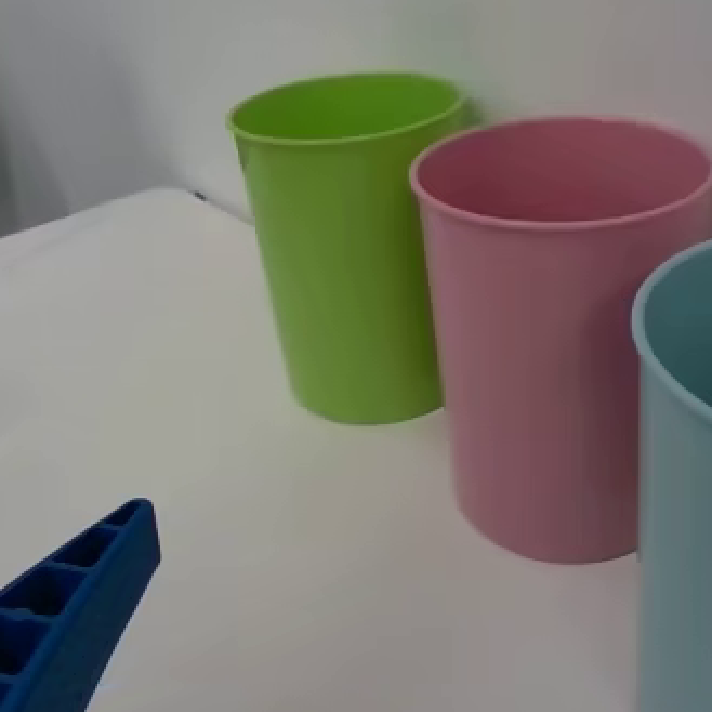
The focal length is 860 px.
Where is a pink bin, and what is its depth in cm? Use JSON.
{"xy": [535, 265], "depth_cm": 40.3}
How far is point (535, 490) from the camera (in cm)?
47.6
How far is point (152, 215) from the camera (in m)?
1.023
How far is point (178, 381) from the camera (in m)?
0.698
